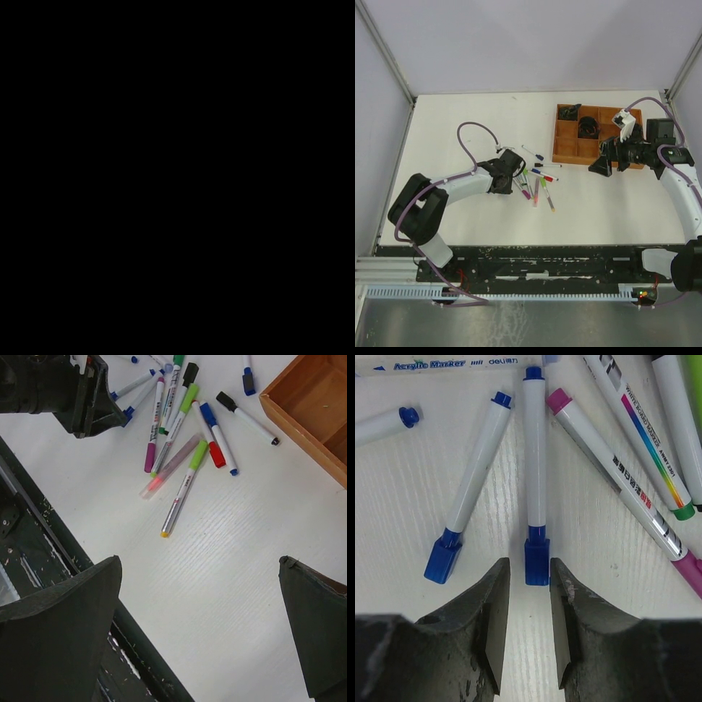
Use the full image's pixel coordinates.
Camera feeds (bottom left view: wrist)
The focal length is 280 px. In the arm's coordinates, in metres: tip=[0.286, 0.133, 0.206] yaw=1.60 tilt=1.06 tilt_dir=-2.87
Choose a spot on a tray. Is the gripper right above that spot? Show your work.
Tray: at (311, 448)
Going straight down, the gripper lands at: (267, 562)
Error right in the image ≈ 0.055 m
Error up in the image ≈ 0.116 m
Image right, in the arm's axes = (cos(yaw), sin(yaw)) = (cos(1.60), sin(1.60)) = (-0.029, 1.000)
Image up, in the arm's axes = (-sin(yaw), cos(yaw)) = (-1.000, -0.029)
Move = error right · image right + error up · image up = 0.055 · (-0.029, 1.000) + 0.116 · (-1.000, -0.029) = (-0.118, 0.052) m
New position = tip + move = (0.286, 0.133) + (-0.118, 0.052) = (0.168, 0.185) m
Distance to move = √((-0.118)² + 0.052²) = 0.129 m
Lined up (within 0.02 m)? 0.129 ≥ 0.02, so no
